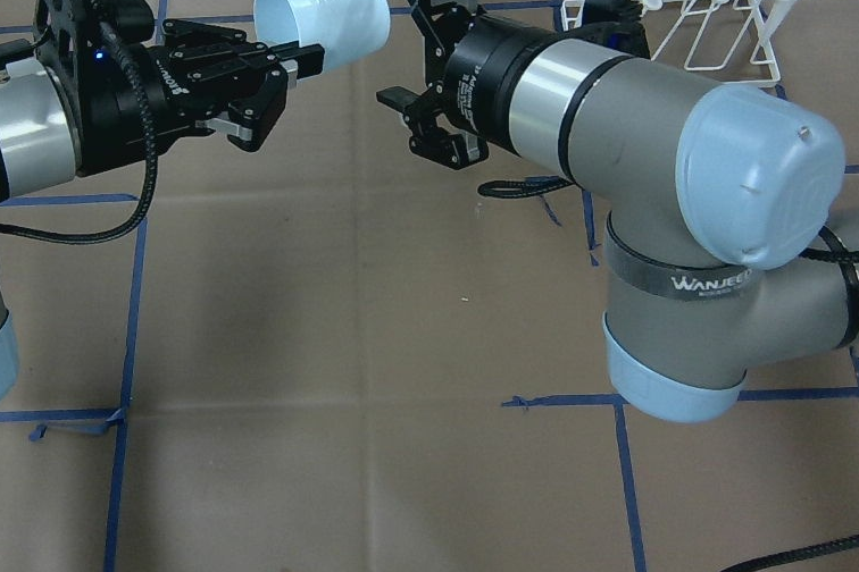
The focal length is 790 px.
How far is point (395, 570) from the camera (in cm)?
72.2
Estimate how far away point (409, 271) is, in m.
0.840
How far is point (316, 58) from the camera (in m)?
0.550
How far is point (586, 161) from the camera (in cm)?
40.2
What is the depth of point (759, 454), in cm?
74.8
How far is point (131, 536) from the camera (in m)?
0.747
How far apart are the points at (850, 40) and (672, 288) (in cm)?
73.0
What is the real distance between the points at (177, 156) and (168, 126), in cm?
44.2
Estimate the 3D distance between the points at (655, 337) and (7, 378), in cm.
37.5
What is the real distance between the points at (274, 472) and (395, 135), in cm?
38.7
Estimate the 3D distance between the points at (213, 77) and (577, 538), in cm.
53.9
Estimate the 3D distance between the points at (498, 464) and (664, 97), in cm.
49.0
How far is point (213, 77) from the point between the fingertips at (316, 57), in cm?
9.5
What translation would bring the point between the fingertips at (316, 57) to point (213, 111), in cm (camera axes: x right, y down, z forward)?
-6.1, 4.7, -7.7
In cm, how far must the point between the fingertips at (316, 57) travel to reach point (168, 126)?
13.4
